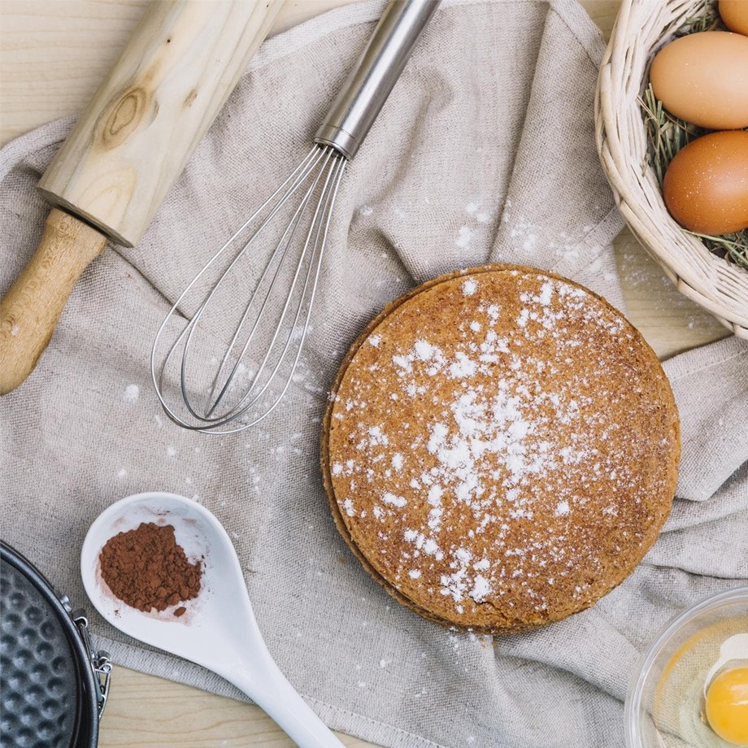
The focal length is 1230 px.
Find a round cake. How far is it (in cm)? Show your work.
Pixel: (501, 450)
Endpoints: (466, 627), (533, 270)
Size in the image = sqrt((533 - 466)^2 + (627 - 270)^2) = 363 px
True size ≈ 16.4 cm
Depth = focal length * true size / size in the image = 1230 * 16.4 / 363 = 55.6 cm
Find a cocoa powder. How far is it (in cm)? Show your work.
Pixel: (150, 568)
Endpoints: (103, 547), (198, 592)
Size in the image = sqrt((198 - 103)^2 + (592 - 547)^2) = 105 px
True size ≈ 4.8 cm
Depth = focal length * true size / size in the image = 1230 * 4.8 / 105 = 56.2 cm
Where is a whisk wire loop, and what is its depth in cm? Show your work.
Pixel: (255, 304)
Endpoints: (191, 428), (333, 149)
Size in the image = sqrt((333 - 191)^2 + (428 - 149)^2) = 313 px
True size ≈ 14.8 cm
Depth = focal length * true size / size in the image = 1230 * 14.8 / 313 = 58.2 cm
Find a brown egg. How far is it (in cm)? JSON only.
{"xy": [717, 80], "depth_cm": 53.0}
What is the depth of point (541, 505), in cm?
55.5
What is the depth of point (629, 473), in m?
0.557
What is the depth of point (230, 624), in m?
0.568
